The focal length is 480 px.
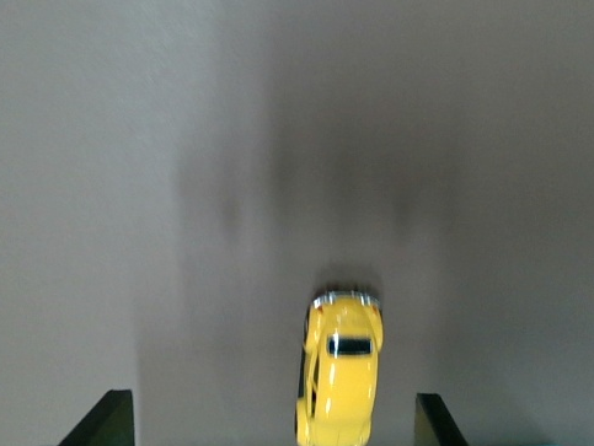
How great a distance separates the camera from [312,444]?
0.289m

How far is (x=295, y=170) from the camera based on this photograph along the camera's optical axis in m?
0.266

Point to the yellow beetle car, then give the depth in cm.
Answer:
[340,375], 26.7 cm

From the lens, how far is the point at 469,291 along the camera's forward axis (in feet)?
0.977

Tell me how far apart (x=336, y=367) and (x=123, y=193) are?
15.2 centimetres

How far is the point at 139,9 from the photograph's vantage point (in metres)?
0.236

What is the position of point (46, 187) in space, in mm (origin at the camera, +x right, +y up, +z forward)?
(-134, 19, 256)

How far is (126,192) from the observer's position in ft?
0.855

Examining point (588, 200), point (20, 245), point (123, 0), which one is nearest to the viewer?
point (123, 0)

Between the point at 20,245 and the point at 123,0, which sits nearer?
the point at 123,0

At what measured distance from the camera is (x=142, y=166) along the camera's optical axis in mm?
258

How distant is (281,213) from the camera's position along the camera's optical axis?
0.272 meters

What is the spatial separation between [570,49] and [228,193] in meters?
0.207

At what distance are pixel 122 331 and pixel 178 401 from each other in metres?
0.059

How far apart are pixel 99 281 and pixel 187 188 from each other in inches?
2.97

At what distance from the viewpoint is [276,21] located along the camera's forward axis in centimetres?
24.3

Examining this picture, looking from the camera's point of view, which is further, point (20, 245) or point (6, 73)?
point (20, 245)

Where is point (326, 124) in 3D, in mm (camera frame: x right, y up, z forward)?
(16, 54, 260)
